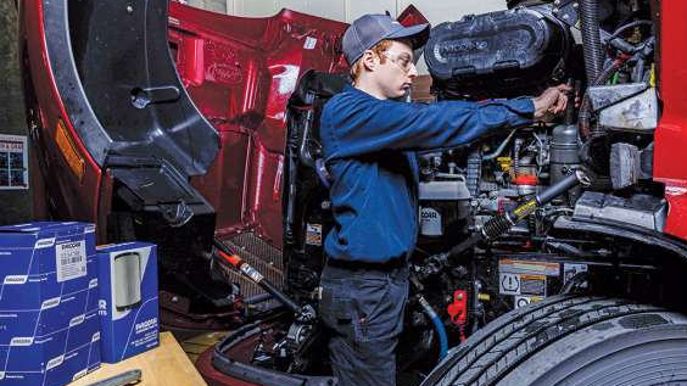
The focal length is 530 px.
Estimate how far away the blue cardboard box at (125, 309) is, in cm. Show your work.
Opposite edges: (127, 242), (130, 358)
Real size ≈ 29.4 cm
Size in the image = √((130 - 127)² + (358 - 242)²) = 116 px
Distance from the camera = focal length · real size / size in the image = 530 · 29.4 / 116 = 134.3 cm
